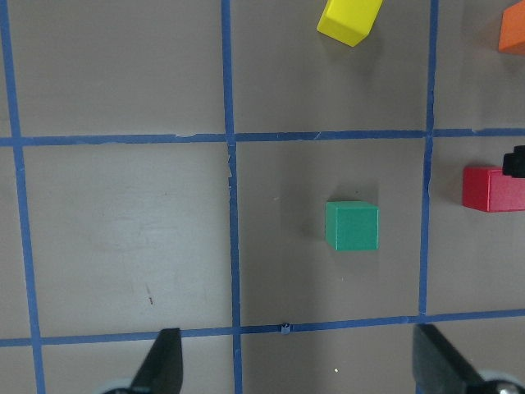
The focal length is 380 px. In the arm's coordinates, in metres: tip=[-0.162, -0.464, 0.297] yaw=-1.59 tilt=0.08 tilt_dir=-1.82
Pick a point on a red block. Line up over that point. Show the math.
Red block: at (489, 190)
Going straight down, the gripper lands at: (255, 214)
Offset right in the picture ≈ 0.263 m
Offset up in the picture ≈ 0.029 m
Picture right, in the arm's axes = (cos(yaw), sin(yaw)) = (cos(-1.59), sin(-1.59)) = (-0.019, -1.000)
Picture up, in the arm's axes = (-sin(yaw), cos(yaw)) = (1.000, -0.019)
Move = offset right × picture right + offset up × picture up = 0.263 × (-0.019, -1.000) + 0.029 × (1.000, -0.019) = (0.024, -0.264) m
Target = tip + move = (-0.162, -0.464) + (0.024, -0.264) = (-0.138, -0.728) m
Distance to move = √(0.024² + (-0.264)²) = 0.265 m
Already lined up (within 0.02 m)? 0.265 ≥ 0.02, so no
